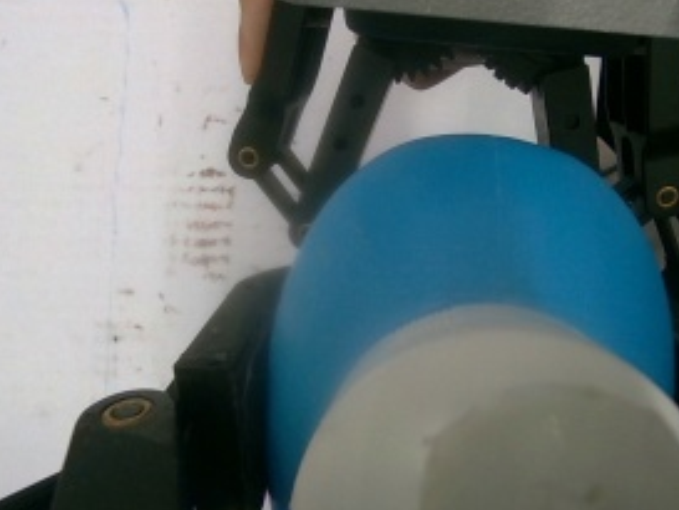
> How do the point at (x=307, y=135) and the white cap at pixel (x=506, y=459) compare, which is closer to the camera? Answer in a sentence.
The nearer one is the white cap at pixel (x=506, y=459).
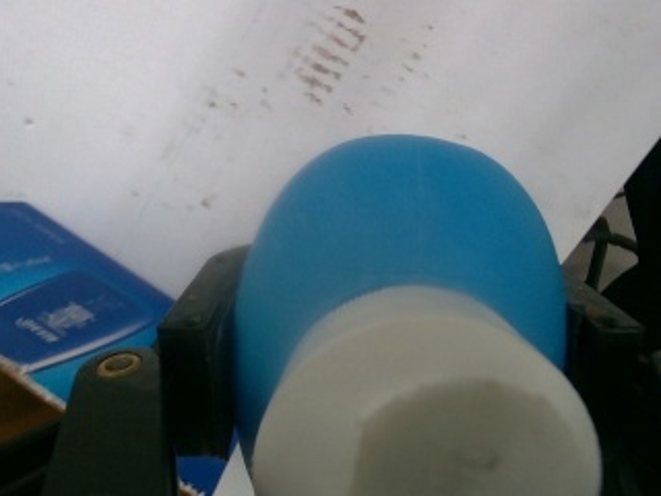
> How do the point at (x=600, y=27) and the white cap at pixel (x=426, y=408) compare, which is closer to the camera? Answer in a sentence.
The nearer one is the white cap at pixel (x=426, y=408).
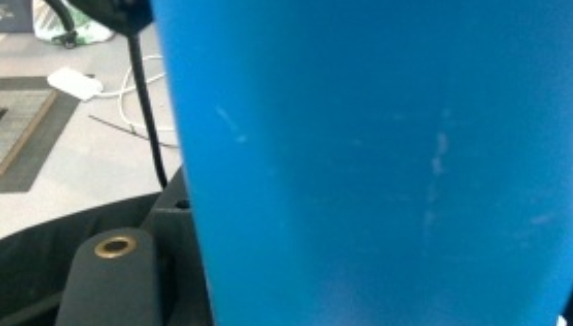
> How do the blue wall at pixel (x=405, y=128) and the point at (x=52, y=211) compare, which is closer to the camera? Answer in a sentence.
The nearer one is the blue wall at pixel (x=405, y=128).
